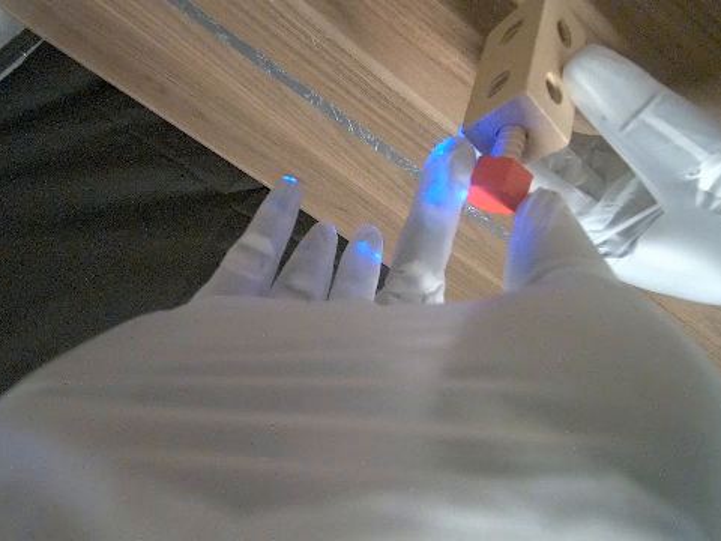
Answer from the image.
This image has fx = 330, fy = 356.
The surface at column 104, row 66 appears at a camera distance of 49.5 centimeters.
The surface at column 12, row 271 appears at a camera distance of 45.3 centimeters.
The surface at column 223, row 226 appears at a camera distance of 56.0 centimeters.
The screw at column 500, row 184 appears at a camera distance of 12.8 centimeters.
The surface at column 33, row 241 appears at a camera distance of 46.8 centimeters.
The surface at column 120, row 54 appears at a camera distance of 45.4 centimeters.
